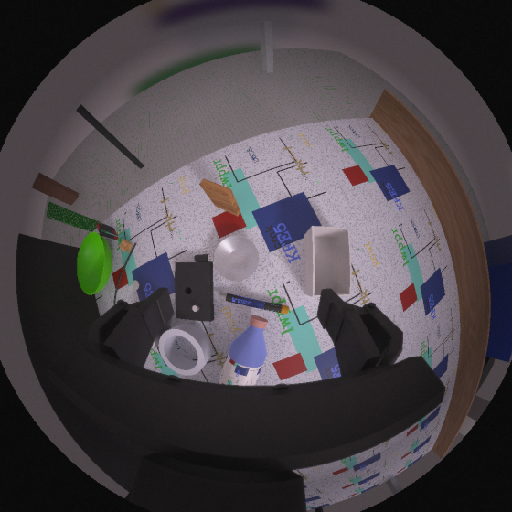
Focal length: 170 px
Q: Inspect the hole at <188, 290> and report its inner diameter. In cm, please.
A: 1.5
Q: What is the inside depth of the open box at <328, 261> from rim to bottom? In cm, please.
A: 5.7
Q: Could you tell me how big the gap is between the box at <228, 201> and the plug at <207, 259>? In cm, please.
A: 9.2
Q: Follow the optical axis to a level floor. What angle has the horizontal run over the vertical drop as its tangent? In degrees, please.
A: 8
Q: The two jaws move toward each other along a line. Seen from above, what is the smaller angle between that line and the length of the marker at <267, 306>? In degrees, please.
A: 12
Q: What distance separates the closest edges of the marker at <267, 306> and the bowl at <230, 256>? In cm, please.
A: 3.0
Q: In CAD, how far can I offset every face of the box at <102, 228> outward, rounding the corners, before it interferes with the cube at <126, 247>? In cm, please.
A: 4.5
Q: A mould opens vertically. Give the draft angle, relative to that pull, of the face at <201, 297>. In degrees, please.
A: 90
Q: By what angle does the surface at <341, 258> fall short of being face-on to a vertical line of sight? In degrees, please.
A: 89
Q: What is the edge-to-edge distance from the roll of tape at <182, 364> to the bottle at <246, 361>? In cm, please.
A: 3.5
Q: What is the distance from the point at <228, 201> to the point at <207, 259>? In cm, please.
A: 12.1
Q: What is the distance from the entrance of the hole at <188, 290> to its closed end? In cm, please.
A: 1.6
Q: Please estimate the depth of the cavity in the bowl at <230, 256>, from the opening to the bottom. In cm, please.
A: 2.2
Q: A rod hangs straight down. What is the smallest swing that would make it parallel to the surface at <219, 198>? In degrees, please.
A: 0
